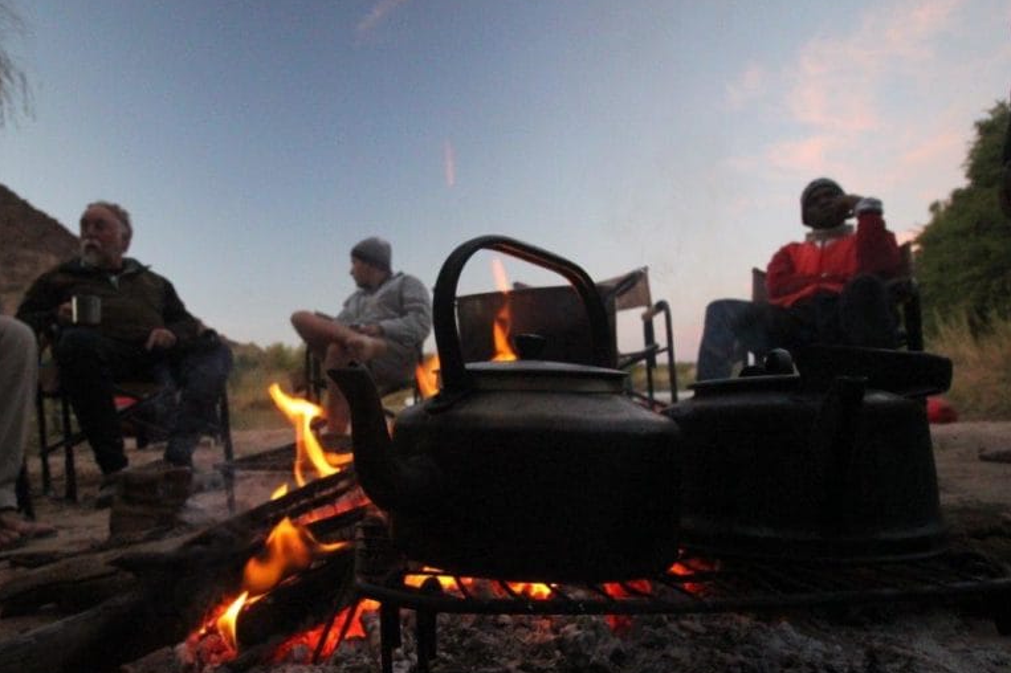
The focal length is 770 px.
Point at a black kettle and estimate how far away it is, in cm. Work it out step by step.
Location: (522, 456)
Edge pixels: (329, 371), (677, 531)
Size in the image = √((677 - 329)² + (531 - 371)²) = 383 px
Real size ≈ 36.7 cm
Distance from the camera = focal length · real size / size in the image = 770 · 36.7 / 383 = 73.8 cm
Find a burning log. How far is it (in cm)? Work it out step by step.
Location: (297, 602)
Edge pixels: (236, 640), (351, 567)
Size in the image = √((351 - 236)² + (640 - 567)²) = 136 px
Real size ≈ 20.3 cm
Distance from the camera = focal length · real size / size in the image = 770 · 20.3 / 136 = 114.9 cm
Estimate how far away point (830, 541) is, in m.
0.786
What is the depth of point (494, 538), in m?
0.737
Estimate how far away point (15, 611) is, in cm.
127.5
